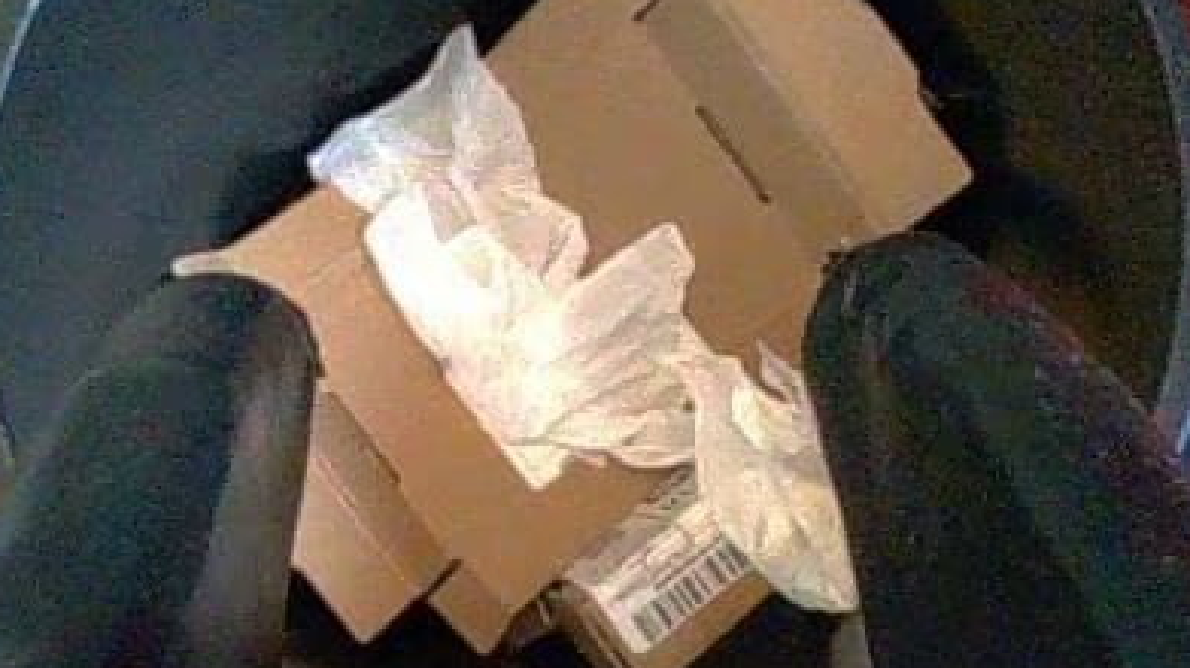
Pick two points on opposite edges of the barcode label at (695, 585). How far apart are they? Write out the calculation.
Actual span ≈ 3.9 cm
Endpoints: (635, 634), (737, 553)
Apparent span = √((737 − 635)² + (634 − 553)²) = 130 px
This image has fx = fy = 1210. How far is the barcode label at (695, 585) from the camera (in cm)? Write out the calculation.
Distance from the camera = focal length × actual span / apparent span = 1210 × 3.9 / 130 = 36.3 cm
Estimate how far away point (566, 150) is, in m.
0.388
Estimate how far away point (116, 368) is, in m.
0.073
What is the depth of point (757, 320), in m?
0.375
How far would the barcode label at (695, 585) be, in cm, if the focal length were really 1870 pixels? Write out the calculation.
Distance from the camera = focal length × actual span / apparent span = 1870 × 3.9 / 130 = 56.1 cm
